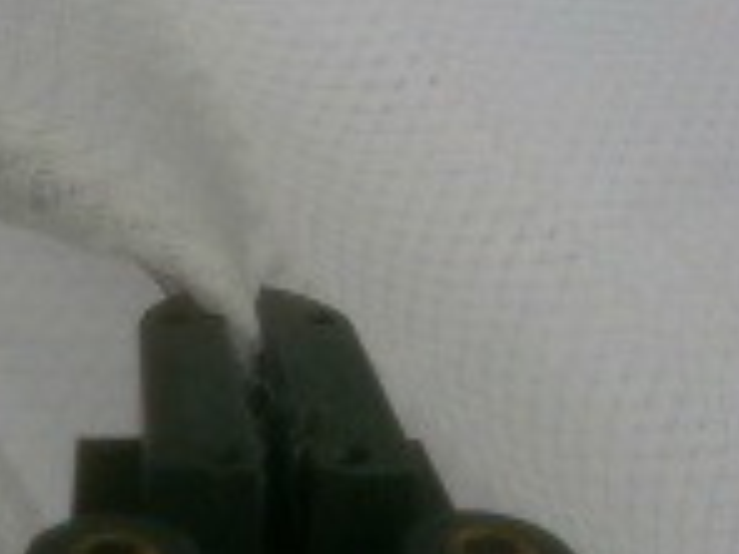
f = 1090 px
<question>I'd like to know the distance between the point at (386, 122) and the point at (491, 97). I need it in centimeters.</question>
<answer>3.0 cm</answer>
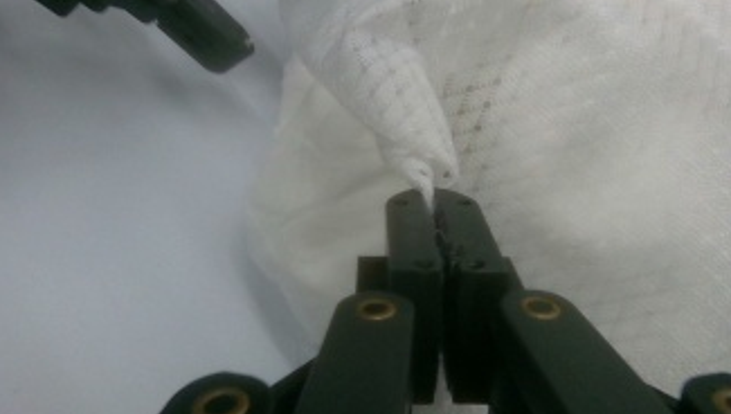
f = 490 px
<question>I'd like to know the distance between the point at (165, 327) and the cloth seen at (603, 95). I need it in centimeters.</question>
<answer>19.0 cm</answer>
